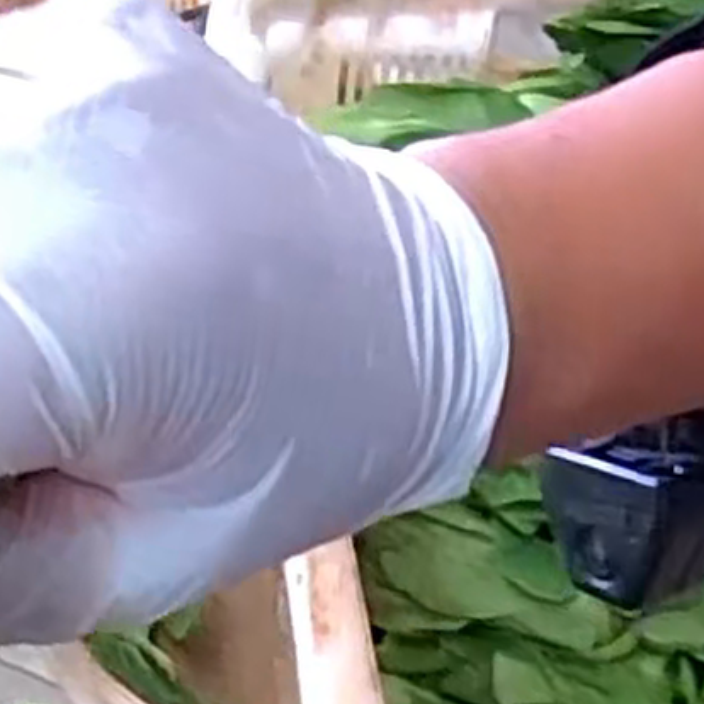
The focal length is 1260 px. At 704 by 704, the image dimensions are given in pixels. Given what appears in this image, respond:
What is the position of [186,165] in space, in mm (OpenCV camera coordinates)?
(-19, -21, 143)

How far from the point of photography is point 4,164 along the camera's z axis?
0.138 metres

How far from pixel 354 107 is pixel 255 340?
644mm

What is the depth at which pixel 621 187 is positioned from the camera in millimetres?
201

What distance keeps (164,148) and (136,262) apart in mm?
17

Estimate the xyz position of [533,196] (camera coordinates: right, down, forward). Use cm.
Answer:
(2.7, -2.4, 19.8)

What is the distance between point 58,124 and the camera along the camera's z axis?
14.1 centimetres

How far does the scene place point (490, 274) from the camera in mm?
186

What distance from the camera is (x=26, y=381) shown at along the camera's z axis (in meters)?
0.125

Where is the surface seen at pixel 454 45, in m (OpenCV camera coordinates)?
(0.063, -0.192, 0.800)

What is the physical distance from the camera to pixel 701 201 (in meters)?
0.202

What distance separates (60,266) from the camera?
0.425ft

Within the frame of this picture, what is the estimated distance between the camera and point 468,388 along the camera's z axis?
0.597 feet

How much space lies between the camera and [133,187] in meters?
0.138

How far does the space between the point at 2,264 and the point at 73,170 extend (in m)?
0.015

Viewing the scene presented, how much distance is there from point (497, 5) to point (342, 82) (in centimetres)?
10.5
